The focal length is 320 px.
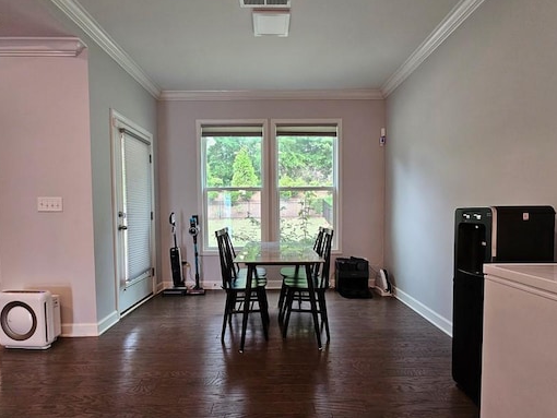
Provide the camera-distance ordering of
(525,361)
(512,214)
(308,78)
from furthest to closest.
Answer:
(308,78)
(512,214)
(525,361)

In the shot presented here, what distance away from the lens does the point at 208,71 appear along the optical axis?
3.84 m

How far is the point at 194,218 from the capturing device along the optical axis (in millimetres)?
4419

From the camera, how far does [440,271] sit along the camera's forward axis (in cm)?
299

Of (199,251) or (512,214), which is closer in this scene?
(512,214)

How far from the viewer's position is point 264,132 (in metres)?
4.55

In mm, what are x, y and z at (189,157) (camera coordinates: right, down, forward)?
(-1270, -723, 4559)

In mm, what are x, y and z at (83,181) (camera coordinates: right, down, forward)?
(-1735, -239, 2825)

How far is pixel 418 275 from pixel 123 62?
12.9ft

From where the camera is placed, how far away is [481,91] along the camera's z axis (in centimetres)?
246

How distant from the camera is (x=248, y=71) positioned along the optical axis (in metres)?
3.83

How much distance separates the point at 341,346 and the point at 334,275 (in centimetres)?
195

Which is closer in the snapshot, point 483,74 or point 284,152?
point 483,74

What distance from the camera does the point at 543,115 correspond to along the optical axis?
1.90 m

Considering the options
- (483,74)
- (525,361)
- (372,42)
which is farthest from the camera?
(372,42)

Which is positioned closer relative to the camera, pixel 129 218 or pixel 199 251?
pixel 129 218

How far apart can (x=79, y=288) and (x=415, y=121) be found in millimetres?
3790

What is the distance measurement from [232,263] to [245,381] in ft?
3.74

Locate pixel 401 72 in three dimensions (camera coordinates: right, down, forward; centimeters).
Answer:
(144, -159, 384)

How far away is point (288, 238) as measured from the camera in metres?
4.66

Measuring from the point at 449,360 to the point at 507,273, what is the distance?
49.8 inches

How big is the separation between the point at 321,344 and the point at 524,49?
8.20ft

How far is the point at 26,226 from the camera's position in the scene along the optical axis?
2.82 meters
